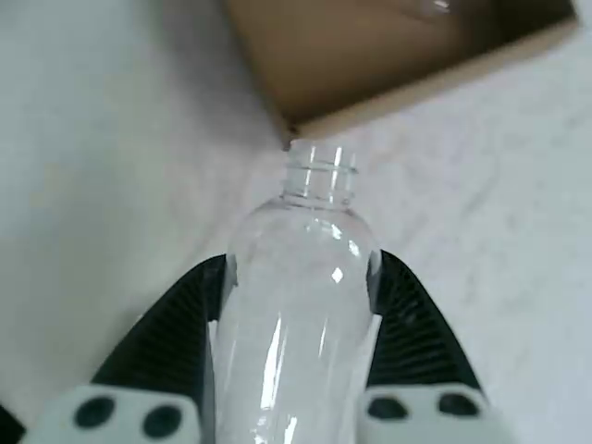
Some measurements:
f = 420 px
Q1. Which is closest to the camera between pixel (397, 309) and pixel (221, 154)?
A1. That's pixel (397, 309).

Q2. Guess how far pixel (154, 229) is from the lens. (Unit: m)
A2. Maybe 0.242 m.

Q3. Which sits closer to the camera, pixel (348, 42) or pixel (146, 325), in this frame?
A3. That would be pixel (146, 325).

